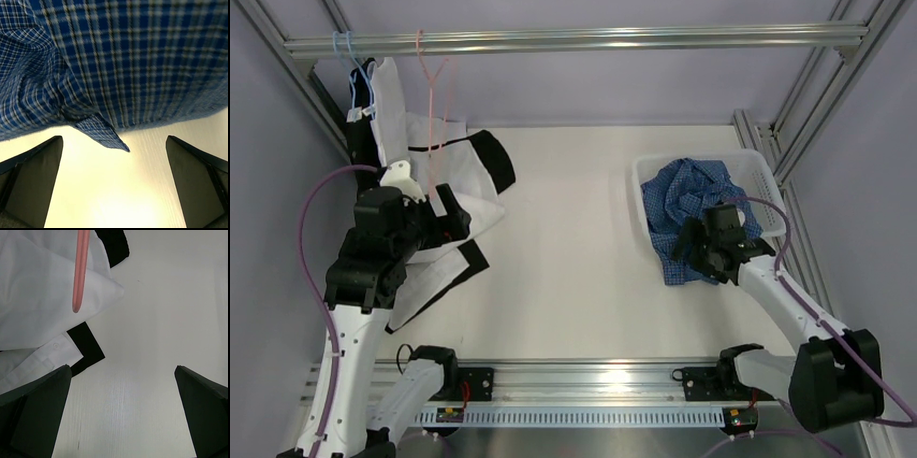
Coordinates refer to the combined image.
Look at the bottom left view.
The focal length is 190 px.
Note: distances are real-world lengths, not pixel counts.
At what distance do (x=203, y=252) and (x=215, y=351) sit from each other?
0.958 ft

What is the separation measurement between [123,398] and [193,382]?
12.65 inches

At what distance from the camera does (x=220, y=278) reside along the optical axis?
0.52m

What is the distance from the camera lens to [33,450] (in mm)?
91

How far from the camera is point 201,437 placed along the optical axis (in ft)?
0.32

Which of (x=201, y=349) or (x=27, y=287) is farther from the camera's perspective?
(x=201, y=349)

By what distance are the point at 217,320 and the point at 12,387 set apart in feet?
1.72

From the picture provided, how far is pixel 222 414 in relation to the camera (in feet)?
0.25

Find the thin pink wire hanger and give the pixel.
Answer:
(82,268)

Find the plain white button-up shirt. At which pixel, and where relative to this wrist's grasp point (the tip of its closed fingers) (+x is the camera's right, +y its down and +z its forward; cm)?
(31, 292), offset (-17.5, -12.5, 23.6)

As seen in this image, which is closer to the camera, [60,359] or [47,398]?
[47,398]

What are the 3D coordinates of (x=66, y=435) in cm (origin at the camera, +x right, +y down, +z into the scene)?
(-9.6, 18.8, 38.0)

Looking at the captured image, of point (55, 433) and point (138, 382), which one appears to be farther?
point (138, 382)

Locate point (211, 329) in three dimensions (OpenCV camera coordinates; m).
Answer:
(0.267, -0.040, 0.488)

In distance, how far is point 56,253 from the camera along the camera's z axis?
38.4 cm

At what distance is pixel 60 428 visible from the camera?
1.248 feet

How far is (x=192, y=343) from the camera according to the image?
0.47 m

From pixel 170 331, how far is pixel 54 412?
15.67 inches

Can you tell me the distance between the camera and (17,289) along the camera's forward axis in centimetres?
37.9
